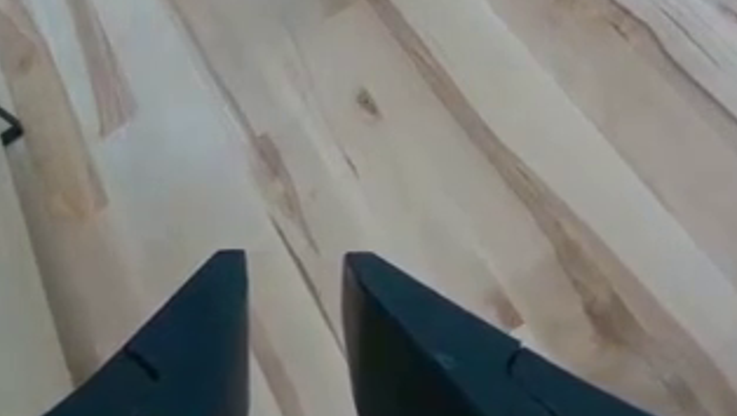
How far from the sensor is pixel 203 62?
1.642 feet

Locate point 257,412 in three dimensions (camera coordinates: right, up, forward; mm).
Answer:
(-60, -109, 412)

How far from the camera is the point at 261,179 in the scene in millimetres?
460

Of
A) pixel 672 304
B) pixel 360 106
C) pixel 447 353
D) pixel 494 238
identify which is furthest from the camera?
pixel 360 106

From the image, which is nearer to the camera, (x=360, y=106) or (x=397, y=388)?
(x=397, y=388)

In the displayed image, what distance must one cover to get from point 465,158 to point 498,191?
0.026 m

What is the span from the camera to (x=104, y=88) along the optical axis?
51.1 centimetres

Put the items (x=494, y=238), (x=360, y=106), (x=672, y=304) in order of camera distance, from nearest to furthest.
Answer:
(x=672, y=304)
(x=494, y=238)
(x=360, y=106)

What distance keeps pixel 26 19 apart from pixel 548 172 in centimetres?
39.8

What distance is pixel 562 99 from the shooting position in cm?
43.8

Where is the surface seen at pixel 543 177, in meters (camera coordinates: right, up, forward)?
(0.090, 0.017, 0.425)

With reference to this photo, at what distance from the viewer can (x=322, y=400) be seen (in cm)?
40.8

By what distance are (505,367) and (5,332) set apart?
0.403m

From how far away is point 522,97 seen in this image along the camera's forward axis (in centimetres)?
44.4

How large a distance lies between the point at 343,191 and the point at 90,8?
25.5 cm

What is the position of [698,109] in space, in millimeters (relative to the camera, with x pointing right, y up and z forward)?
(167, 52, 421)

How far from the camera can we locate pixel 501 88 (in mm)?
448

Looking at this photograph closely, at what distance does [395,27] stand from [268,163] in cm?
11.6

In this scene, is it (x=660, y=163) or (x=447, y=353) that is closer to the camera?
(x=447, y=353)

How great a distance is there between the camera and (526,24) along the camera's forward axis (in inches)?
18.08

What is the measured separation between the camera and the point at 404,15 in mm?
479

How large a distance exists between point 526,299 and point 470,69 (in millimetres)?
137

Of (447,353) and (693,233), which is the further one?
(693,233)
